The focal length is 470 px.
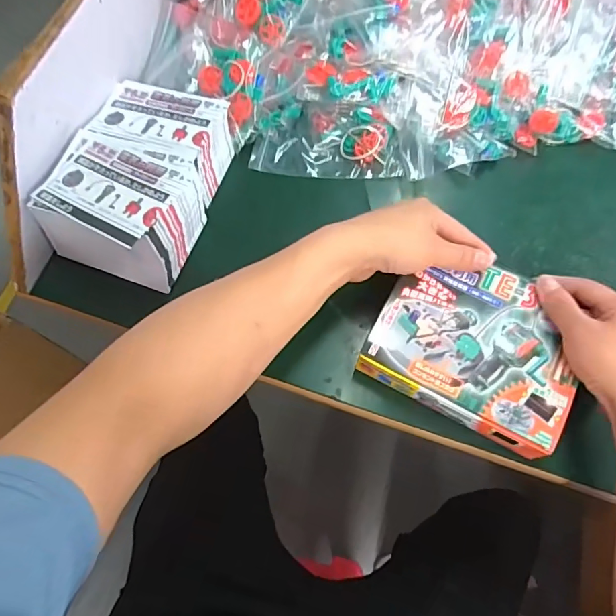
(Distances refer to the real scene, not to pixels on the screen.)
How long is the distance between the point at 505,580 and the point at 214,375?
0.494 meters

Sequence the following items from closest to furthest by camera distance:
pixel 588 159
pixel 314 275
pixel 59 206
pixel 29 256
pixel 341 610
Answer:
pixel 314 275
pixel 59 206
pixel 29 256
pixel 588 159
pixel 341 610

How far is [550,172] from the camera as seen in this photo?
20.19 inches

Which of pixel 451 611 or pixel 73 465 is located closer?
pixel 73 465

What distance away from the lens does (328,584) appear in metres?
0.586

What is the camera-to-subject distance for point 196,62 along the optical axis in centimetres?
53.7

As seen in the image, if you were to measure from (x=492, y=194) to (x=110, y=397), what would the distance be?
1.411ft

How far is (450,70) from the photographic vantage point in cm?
51.7

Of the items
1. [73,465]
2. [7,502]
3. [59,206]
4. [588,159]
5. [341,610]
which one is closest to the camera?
[7,502]

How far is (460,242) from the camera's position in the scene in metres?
0.418

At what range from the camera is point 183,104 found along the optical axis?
1.610 ft

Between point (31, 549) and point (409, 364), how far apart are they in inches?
11.16

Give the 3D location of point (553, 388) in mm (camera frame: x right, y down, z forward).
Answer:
(200, 66, 377)

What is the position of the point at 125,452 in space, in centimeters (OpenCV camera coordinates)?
(-10.8, 8.6, 27.1)

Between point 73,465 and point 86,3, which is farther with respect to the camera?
point 86,3

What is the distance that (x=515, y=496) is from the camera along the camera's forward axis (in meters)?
0.588

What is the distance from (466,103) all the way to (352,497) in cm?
94.5

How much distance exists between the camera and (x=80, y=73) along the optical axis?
46.3 cm

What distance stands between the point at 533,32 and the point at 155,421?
0.570m

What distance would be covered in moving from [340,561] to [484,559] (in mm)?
580

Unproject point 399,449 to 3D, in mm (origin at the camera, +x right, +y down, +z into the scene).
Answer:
(226, 351, 1134)

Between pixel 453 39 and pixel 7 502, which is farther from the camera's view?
pixel 453 39

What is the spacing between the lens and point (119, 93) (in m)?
0.504
